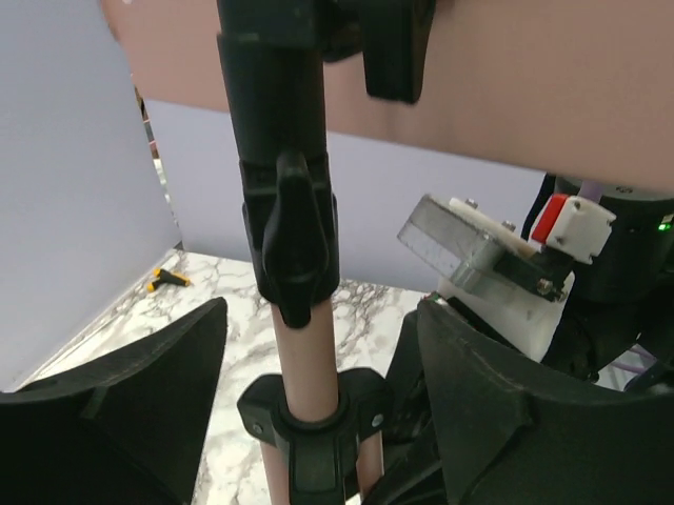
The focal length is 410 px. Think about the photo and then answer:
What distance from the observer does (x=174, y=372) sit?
0.102 metres

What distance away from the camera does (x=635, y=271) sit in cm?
19.6

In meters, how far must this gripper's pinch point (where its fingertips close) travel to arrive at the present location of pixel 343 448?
0.053

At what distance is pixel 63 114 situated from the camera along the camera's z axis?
0.594 metres

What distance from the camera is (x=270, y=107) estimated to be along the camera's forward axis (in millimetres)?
86

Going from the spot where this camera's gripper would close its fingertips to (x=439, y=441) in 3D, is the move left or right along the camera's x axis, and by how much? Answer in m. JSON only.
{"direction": "right", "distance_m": 0.036}

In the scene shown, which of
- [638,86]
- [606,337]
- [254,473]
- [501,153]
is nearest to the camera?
[638,86]

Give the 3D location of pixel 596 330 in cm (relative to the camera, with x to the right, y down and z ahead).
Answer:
(13.6, 3.9, 21.7)

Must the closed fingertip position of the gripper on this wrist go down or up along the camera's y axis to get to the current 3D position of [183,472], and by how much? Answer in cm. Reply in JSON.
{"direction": "down", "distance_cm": 3.8}

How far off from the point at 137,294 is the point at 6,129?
0.315 meters

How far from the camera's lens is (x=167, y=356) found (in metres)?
0.098

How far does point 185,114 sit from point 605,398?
77.0cm

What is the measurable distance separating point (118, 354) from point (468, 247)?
0.116 metres

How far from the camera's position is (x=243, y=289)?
2.410 feet

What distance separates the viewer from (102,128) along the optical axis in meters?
0.662

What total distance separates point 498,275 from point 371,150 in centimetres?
52.9

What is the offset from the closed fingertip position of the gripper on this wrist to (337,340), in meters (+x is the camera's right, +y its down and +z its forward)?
(0.002, 0.107, 0.482)

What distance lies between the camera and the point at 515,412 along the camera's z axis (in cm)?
6.8

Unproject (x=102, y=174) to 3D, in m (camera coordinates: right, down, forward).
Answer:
(-0.392, -0.138, 0.674)

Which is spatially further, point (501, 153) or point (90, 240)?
point (90, 240)

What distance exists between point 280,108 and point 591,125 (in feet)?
0.222

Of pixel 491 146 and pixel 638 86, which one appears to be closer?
pixel 638 86

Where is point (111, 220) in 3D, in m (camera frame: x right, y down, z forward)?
(-0.393, -0.064, 0.702)

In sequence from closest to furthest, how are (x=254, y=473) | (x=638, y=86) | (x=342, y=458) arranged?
(x=638, y=86) → (x=342, y=458) → (x=254, y=473)

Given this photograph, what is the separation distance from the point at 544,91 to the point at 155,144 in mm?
808

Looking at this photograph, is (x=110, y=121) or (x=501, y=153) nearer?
(x=501, y=153)

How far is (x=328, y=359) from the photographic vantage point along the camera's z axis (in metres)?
0.135
